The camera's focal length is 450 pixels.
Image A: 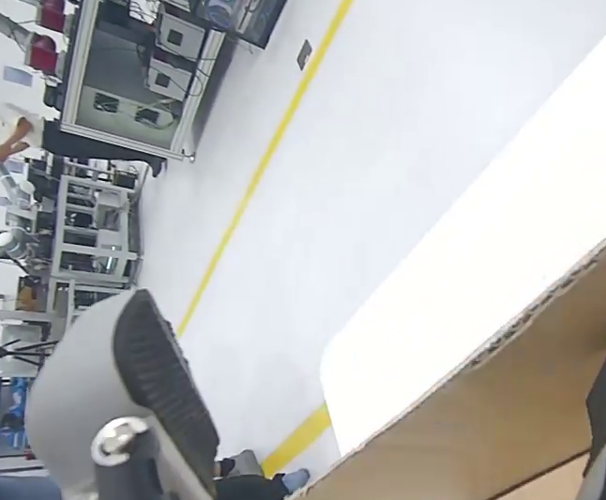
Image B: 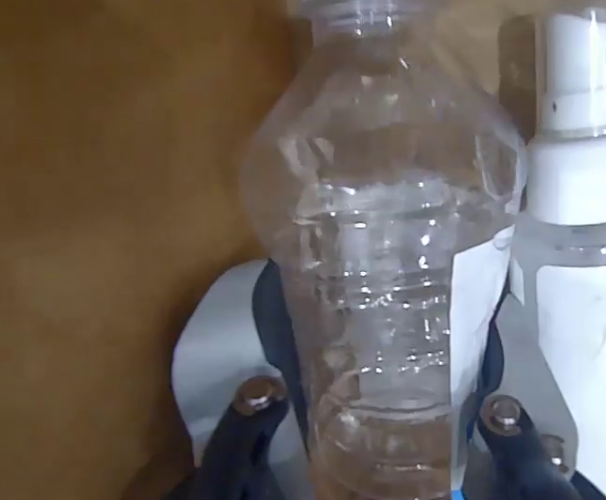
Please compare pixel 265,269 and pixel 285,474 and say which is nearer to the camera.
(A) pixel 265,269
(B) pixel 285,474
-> B
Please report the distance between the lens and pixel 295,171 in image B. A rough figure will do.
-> 0.1m
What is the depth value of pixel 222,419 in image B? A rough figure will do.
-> 0.1m
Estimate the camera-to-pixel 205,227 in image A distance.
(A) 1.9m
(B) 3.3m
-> B
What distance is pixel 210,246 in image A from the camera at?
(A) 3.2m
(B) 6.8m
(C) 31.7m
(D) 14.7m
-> A
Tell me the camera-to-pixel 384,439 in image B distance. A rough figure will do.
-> 0.1m
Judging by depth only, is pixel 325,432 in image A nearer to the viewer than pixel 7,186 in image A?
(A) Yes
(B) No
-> A
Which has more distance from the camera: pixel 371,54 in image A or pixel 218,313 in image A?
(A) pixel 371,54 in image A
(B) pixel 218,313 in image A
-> B
